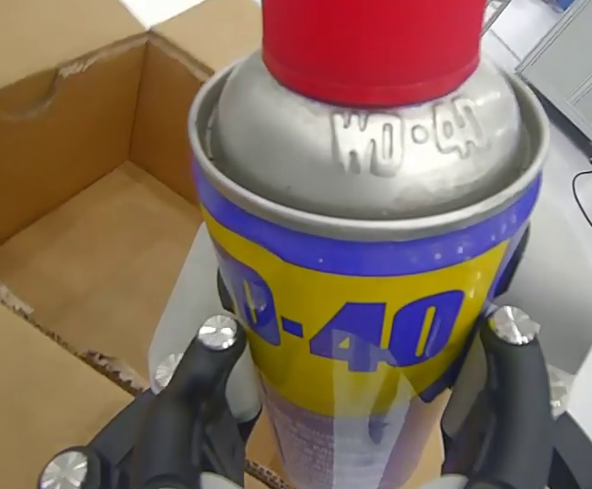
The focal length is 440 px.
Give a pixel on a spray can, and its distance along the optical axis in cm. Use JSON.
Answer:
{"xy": [367, 271], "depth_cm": 6.7}

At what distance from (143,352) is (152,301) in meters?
0.05

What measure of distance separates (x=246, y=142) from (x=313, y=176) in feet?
0.04

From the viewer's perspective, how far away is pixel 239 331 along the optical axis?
94 millimetres

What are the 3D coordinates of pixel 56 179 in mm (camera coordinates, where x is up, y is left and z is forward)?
(55, 207, 391)

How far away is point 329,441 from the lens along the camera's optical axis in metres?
0.11

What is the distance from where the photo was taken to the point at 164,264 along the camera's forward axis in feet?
1.40

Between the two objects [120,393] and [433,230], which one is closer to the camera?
[433,230]

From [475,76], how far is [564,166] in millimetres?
3066

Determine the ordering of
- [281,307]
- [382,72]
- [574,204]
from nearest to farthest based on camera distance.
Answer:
[382,72] → [281,307] → [574,204]

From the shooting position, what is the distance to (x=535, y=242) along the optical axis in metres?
0.09

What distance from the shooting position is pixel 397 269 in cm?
6.6

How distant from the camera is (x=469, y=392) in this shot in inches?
3.45

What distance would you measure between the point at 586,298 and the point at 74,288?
15.32 inches

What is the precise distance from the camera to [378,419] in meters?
0.10

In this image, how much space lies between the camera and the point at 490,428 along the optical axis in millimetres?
70

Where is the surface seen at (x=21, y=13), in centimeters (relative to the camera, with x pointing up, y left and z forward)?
(15.8, 18.9, 30.2)

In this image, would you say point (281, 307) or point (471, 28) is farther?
point (281, 307)
